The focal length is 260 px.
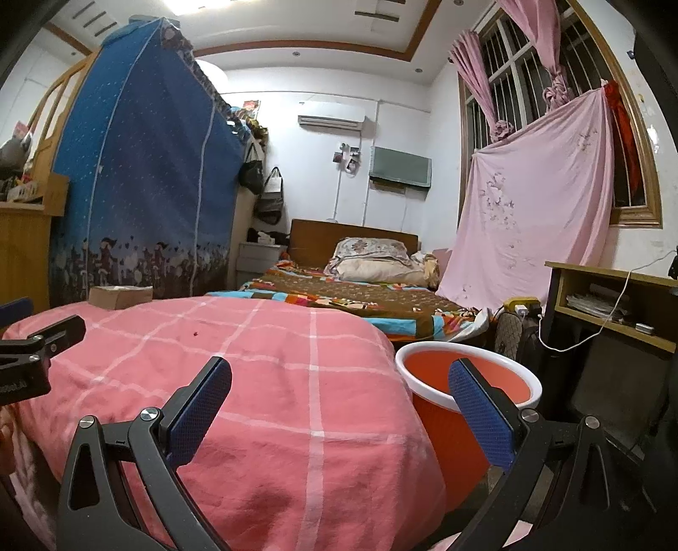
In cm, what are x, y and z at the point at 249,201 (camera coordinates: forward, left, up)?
(246.9, 88.4, 82.7)

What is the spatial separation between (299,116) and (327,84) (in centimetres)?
67.5

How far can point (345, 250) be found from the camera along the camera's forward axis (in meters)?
2.489

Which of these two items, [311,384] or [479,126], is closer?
[311,384]

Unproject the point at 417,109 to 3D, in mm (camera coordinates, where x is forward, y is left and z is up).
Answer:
(2721, -1055, 2243)

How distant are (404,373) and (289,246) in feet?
8.319

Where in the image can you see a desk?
(615, 305)

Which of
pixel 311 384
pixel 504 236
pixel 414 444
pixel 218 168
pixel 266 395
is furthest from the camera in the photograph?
pixel 218 168

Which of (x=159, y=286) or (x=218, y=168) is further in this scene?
(x=218, y=168)

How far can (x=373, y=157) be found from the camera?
2.714 metres

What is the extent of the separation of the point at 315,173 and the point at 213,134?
157.1cm

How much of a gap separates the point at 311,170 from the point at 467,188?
1715mm

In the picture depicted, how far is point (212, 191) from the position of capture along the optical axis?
151.4 centimetres

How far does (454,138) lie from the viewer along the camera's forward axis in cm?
208.8

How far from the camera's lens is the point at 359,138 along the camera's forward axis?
2.748 meters

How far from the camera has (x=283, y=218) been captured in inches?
111.38

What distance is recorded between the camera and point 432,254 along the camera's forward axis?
8.056 ft

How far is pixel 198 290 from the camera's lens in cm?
148.7
